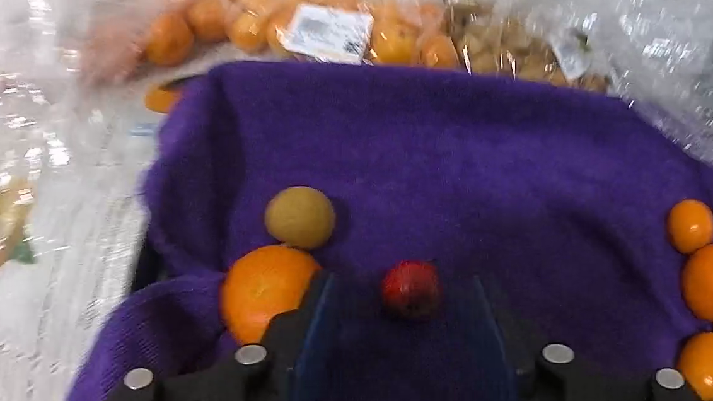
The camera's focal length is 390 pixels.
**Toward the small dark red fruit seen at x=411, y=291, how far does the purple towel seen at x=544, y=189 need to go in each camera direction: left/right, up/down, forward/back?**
7.6 centimeters left; 3.5 centimeters down; 6.9 centimeters back

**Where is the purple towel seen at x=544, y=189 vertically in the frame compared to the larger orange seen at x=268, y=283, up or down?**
Up

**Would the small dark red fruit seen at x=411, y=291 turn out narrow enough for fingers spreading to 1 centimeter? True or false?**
False

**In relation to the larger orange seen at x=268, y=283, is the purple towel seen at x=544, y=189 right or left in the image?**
Right

